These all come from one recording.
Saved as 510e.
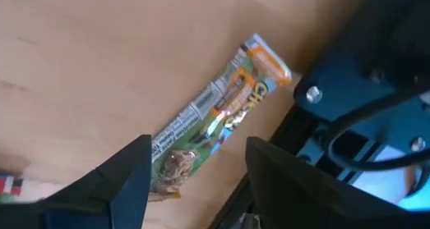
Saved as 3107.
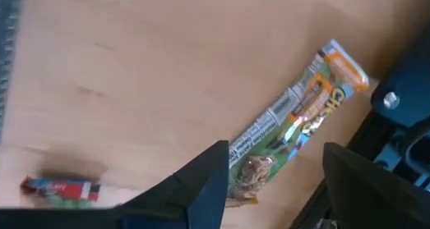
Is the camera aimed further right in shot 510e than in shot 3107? yes
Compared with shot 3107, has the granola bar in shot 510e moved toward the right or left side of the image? left
